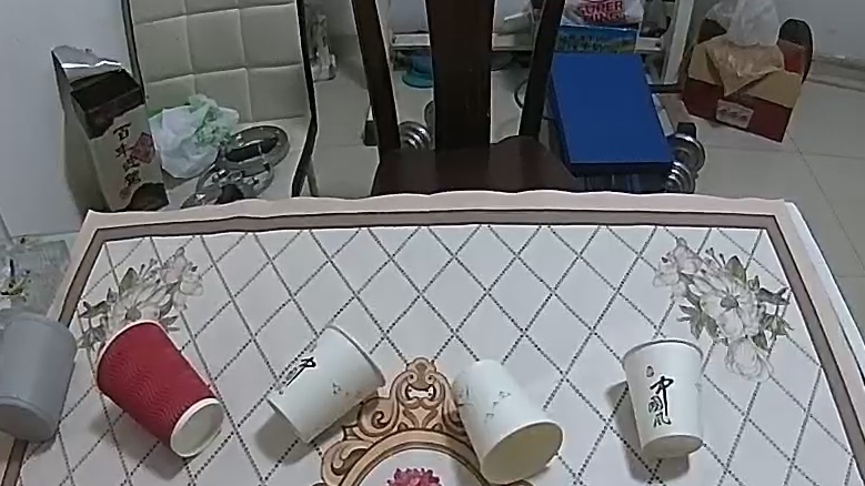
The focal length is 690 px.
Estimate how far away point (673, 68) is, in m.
2.287
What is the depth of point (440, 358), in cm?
66.4
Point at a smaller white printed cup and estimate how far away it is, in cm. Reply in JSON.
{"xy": [513, 437], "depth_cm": 53.9}
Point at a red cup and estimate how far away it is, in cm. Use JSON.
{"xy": [143, 372], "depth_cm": 53.7}
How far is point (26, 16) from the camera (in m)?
0.854
